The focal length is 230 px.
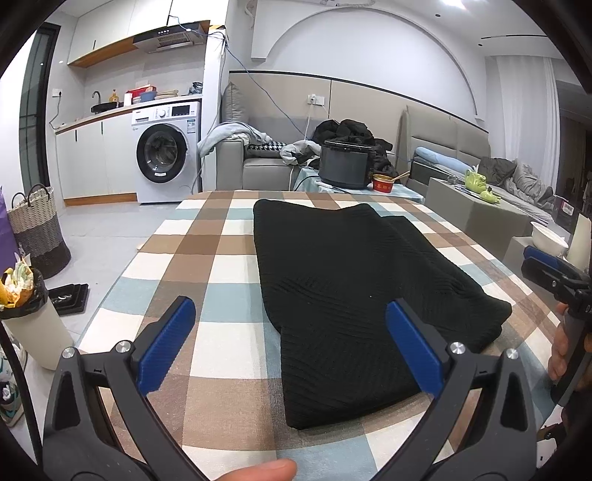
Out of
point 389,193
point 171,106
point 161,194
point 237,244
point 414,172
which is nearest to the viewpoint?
point 237,244

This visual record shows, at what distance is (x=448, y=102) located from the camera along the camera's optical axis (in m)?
2.05

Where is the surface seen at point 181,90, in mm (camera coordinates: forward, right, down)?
(1570, -958, -1230)

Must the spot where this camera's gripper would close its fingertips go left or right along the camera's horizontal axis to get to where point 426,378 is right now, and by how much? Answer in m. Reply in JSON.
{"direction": "right", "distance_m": 0.051}

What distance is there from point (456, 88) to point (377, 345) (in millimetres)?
3474

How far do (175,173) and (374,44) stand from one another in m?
2.52

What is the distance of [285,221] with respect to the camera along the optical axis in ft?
1.24

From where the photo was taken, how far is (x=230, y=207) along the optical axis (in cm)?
43.1

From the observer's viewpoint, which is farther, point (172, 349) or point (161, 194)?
point (161, 194)

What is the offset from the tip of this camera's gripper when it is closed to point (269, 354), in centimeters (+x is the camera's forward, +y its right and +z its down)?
(2.4, -1.5, 6.3)

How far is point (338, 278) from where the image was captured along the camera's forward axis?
252mm

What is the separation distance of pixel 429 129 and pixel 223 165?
2363mm

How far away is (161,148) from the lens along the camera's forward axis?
1.55 m

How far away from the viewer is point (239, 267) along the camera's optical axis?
10.07 inches

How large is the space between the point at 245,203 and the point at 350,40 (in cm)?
252.8

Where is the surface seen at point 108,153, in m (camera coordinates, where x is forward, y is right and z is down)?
(1.503, -1.680, -0.698)

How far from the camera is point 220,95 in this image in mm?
1512

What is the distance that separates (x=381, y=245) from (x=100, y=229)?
70.22 inches

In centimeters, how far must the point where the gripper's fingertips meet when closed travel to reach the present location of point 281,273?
12.3

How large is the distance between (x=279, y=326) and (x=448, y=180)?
3.617 ft

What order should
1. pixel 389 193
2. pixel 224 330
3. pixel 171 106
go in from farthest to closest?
1. pixel 171 106
2. pixel 389 193
3. pixel 224 330

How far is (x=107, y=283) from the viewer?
784 mm

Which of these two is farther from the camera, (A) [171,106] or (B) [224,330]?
(A) [171,106]

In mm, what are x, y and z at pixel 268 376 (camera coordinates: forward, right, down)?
(135, -15, 107)

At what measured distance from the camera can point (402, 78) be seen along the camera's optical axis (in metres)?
1.96

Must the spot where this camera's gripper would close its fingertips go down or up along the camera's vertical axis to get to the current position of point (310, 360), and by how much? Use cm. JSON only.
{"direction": "down", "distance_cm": 6.6}

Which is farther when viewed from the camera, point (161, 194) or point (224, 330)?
point (161, 194)
